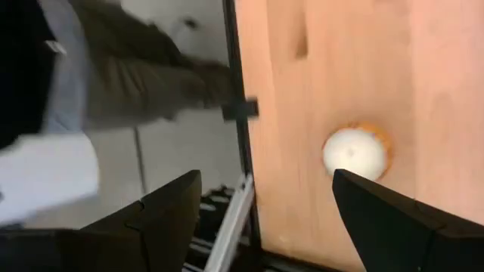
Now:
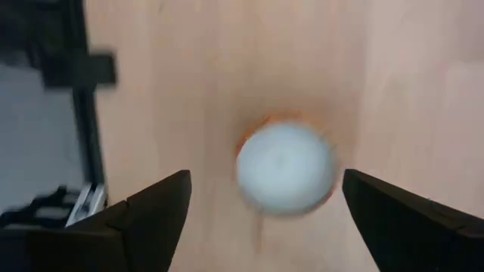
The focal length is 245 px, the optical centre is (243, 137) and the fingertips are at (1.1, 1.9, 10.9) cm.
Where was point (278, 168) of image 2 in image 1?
[348, 158]
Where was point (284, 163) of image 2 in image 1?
[352, 155]
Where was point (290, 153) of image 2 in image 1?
[355, 148]
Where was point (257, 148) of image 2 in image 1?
[334, 145]
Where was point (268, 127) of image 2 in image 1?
[340, 132]
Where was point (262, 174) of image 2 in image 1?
[338, 162]
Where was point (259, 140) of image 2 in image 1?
[335, 140]
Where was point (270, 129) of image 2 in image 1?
[342, 133]
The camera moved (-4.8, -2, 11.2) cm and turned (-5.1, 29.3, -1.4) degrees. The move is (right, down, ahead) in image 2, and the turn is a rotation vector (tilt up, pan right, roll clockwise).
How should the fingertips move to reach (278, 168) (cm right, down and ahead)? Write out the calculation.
Match in image 1: (348, 158)
Lens distortion: small
With the camera's turn undone = (348, 158) rotated by (5.1, -29.3, 1.4) degrees = (216, 136)
Parallax in x = 216 − 278 = -62 px
Pixels from centre = 216 − 243 = -27 px
Depth = (focal length × move right − pixels from centre × move ahead) / parallax = (245 × (-4.8) − (-27) × 11.2) / (-62) = (-1176 − (-302.4)) / (-62) = -873.6 / (-62) = 14.1 cm
Right of the camera = (x − centre x) × depth / focal length = (278 − 243) × 14.1 / 245 = 2.0 cm
Down from the camera = (y − centre y) × depth / focal length = (168 − 137) × 14.1 / 245 = 1.8 cm
Offset = (right, down, depth) − fingertips = (2.0, 1.8, 14.1) − (1.1, 1.9, 10.9) = (0.9, -0.1, 3.2) cm
Would closing now pinch that exact spot? no
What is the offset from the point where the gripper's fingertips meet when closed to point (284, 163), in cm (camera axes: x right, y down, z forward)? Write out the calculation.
Match in image 1: (352, 155)
Lens distortion: small
With the camera's turn undone = (352, 155) rotated by (5.1, -29.3, 1.4) degrees = (220, 133)
Parallax in x = 220 − 284 = -64 px
Pixels from centre = 220 − 243 = -23 px
Depth = (focal length × move right − pixels from centre × move ahead) / parallax = (245 × (-4.8) − (-23) × 11.2) / (-64) = (-1176 − (-257.6)) / (-64) = -918.4 / (-64) = 14.3 cm
Right of the camera = (x − centre x) × depth / focal length = (284 − 243) × 14.3 / 245 = 2.4 cm
Down from the camera = (y − centre y) × depth / focal length = (163 − 137) × 14.3 / 245 = 1.5 cm
Offset = (right, down, depth) − fingertips = (2.4, 1.5, 14.3) − (1.1, 1.9, 10.9) = (1.3, -0.4, 3.4) cm
Would closing now pinch that exact spot? no
